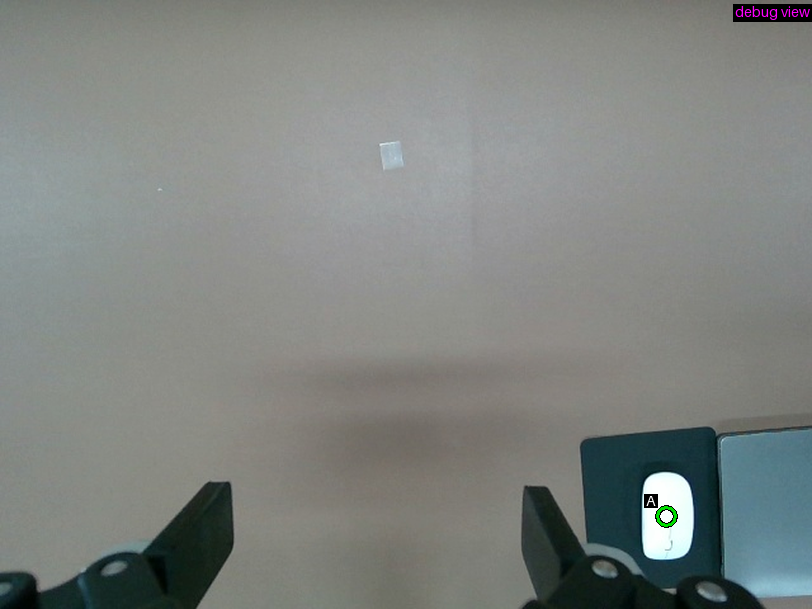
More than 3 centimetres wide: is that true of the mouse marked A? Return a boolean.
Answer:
True
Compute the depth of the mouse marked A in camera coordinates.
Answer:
Roughly 58.6 centimetres.
